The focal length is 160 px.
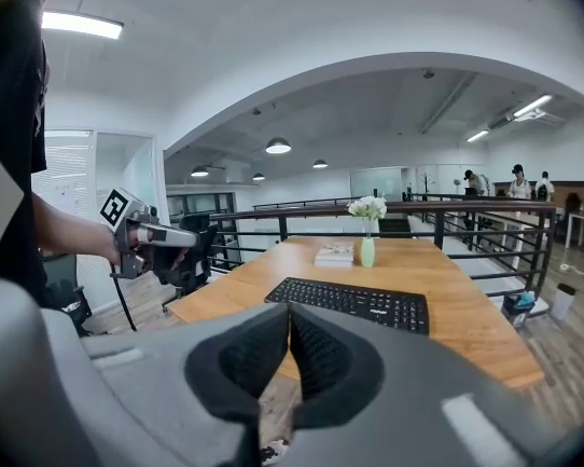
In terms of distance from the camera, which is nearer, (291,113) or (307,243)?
(307,243)

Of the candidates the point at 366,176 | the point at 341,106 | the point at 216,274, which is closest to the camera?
the point at 216,274

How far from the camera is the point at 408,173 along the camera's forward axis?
16.908 feet

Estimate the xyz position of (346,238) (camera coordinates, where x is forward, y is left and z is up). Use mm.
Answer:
(1109, -381, -40)

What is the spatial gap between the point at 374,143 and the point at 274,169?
156.47 inches

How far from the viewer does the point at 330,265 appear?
2.346ft

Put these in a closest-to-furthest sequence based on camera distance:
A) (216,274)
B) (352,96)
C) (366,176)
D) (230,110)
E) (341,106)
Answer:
1. (230,110)
2. (216,274)
3. (352,96)
4. (341,106)
5. (366,176)

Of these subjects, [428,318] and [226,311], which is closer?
[428,318]

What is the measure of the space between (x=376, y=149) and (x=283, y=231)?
550.3 centimetres

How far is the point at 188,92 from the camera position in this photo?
5.570 feet

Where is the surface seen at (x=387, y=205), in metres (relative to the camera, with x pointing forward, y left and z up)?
(1.077, -0.695, 0.198)

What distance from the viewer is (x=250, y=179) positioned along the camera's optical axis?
6.423 metres

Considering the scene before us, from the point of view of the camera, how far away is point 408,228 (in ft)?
16.271

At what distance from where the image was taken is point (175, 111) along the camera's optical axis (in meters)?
1.887

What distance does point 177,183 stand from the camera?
4583 millimetres

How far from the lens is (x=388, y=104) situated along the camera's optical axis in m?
3.022

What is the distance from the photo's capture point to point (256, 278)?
66.9 centimetres

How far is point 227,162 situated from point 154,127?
3750 millimetres

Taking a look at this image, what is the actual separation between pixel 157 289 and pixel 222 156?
4886 mm

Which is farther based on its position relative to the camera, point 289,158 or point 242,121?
point 289,158

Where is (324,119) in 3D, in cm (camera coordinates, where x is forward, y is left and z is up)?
(385.0, -92.2, 314.4)

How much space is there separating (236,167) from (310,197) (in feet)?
10.507

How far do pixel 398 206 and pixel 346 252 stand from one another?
635 millimetres
